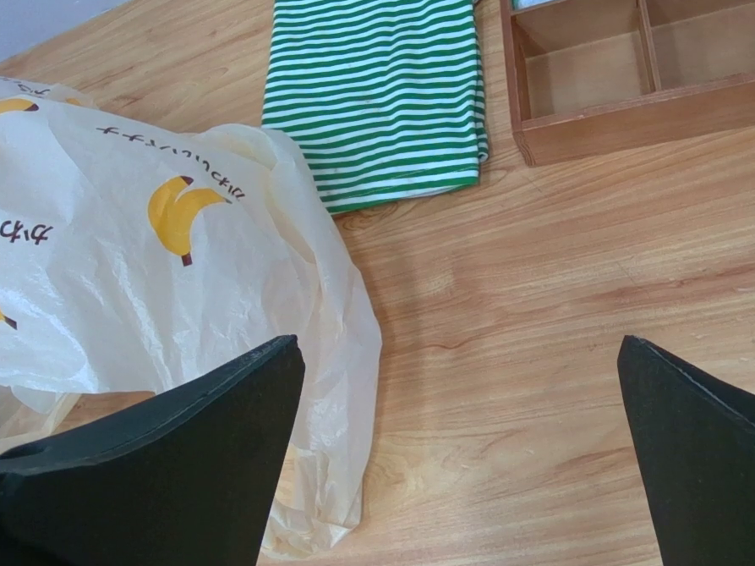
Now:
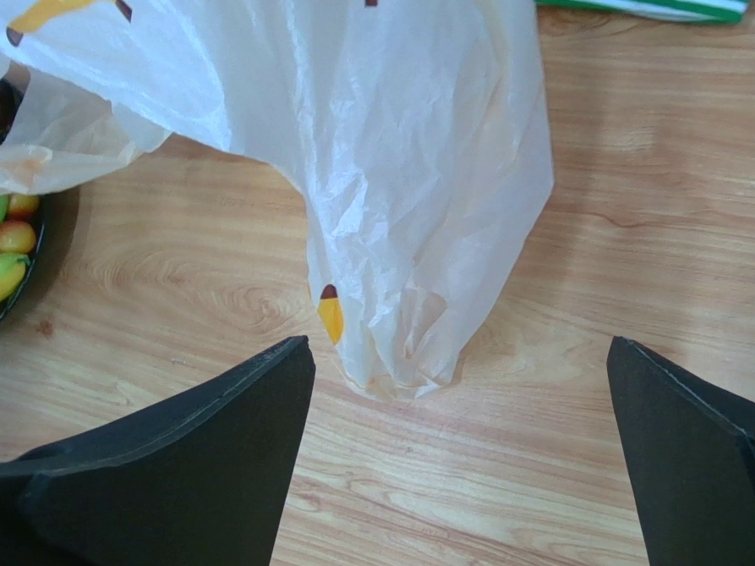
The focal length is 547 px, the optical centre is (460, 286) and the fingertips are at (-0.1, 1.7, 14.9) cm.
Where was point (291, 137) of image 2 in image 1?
[148, 368]
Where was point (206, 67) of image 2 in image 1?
[71, 342]
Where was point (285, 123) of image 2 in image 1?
[141, 360]
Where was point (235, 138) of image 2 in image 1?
[101, 382]
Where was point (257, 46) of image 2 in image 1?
[107, 317]
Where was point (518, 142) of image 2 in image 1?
[342, 314]
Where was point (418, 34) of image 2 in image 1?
[226, 271]
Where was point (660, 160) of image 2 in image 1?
[462, 290]
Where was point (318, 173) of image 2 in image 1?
[174, 386]
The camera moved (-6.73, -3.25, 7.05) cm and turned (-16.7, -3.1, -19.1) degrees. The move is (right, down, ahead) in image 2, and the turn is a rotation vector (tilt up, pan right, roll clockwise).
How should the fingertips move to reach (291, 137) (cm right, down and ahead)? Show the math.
Same point in image 1: (148, 368)
Lens distortion: small
Without the rotation = (148, 368) rotated by (16.7, 3.1, 19.1) degrees = (195, 108)
Shift in x = 195 - 291 = -96 px
Pixels from centre = 195 - 460 = -265 px
Depth = (focal length · move right - pixels from centre · move ahead) / shift = (547 · (-6.73) - (-265) · 7.05) / (-96) = (-3681.31 - (-1868.25)) / (-96) = -1813.06 / (-96) = 18.9 cm
Right of the camera = (x - centre x) · depth / focal length = (291 - 460) · 18.9 / 547 = -5.8 cm
Down from the camera = (y - centre y) · depth / focal length = (137 - 286) · 18.9 / 547 = -5.1 cm
Offset = (right, down, depth) - fingertips = (-5.8, -5.1, 18.9) - (-0.1, 1.7, 14.9) = (-5.7, -6.8, 4.0) cm
If I closed now, would that point be between the fingertips? no
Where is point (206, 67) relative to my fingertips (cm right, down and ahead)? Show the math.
Same point in image 1: (71, 342)
Lens distortion: small
Without the rotation = (71, 342) rotated by (16.7, 3.1, 19.1) degrees = (127, 56)
Shift in x = 127 - 206 = -79 px
Pixels from centre = 127 - 460 = -333 px
Depth = (focal length · move right - pixels from centre · move ahead) / shift = (547 · (-6.73) - (-333) · 7.05) / (-79) = (-3681.31 - (-2347.65)) / (-79) = -1333.66 / (-79) = 16.9 cm
Right of the camera = (x - centre x) · depth / focal length = (206 - 460) · 16.9 / 547 = -7.8 cm
Down from the camera = (y - centre y) · depth / focal length = (67 - 286) · 16.9 / 547 = -6.8 cm
Offset = (right, down, depth) - fingertips = (-7.8, -6.8, 16.9) - (-0.1, 1.7, 14.9) = (-7.7, -8.5, 2.0) cm
If I closed now, would that point be between the fingertips? no
